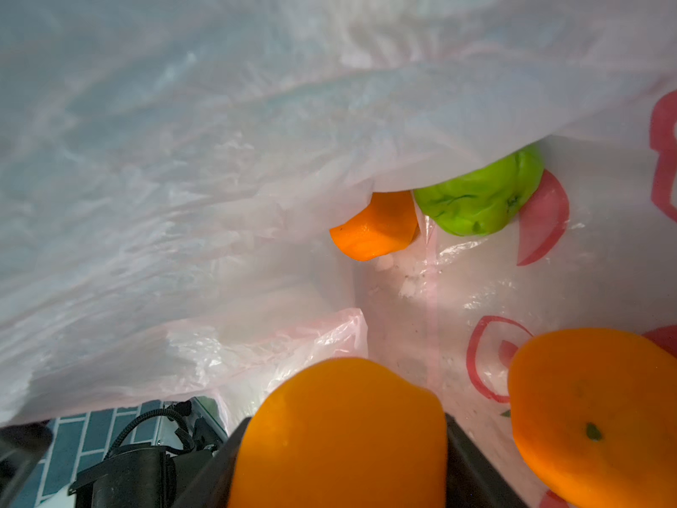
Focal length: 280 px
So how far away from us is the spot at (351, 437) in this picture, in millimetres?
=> 68 millimetres
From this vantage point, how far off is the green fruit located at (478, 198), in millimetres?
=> 171 millimetres
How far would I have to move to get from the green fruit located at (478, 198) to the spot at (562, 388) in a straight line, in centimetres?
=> 10.0 centimetres
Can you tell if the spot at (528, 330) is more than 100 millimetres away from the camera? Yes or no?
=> Yes
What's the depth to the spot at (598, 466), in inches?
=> 4.2 inches
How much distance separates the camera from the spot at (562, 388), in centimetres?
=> 12.3 centimetres
